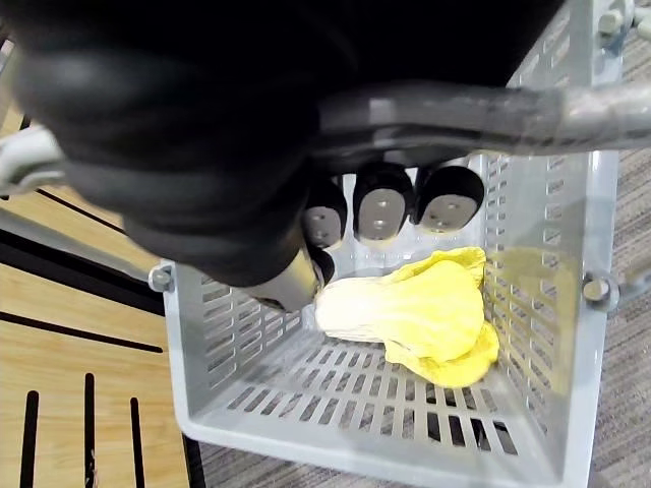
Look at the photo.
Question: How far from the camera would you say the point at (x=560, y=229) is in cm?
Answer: The distance from the camera to the point at (x=560, y=229) comes out to 15.9cm.

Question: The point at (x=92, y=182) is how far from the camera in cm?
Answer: The camera sees the point at (x=92, y=182) at a depth of 5.0cm.

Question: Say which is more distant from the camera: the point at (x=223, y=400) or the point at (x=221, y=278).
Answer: Between the point at (x=223, y=400) and the point at (x=221, y=278), the object deeper in the scene is the point at (x=223, y=400).

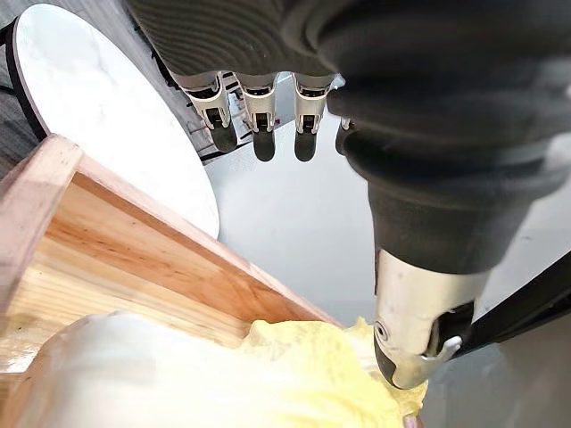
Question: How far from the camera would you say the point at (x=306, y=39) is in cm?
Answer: The distance from the camera to the point at (x=306, y=39) comes out to 6.1cm.

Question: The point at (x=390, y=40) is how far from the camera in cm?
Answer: The camera sees the point at (x=390, y=40) at a depth of 4.7cm.

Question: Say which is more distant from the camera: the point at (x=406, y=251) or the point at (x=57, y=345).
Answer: Between the point at (x=406, y=251) and the point at (x=57, y=345), the object deeper in the scene is the point at (x=57, y=345).

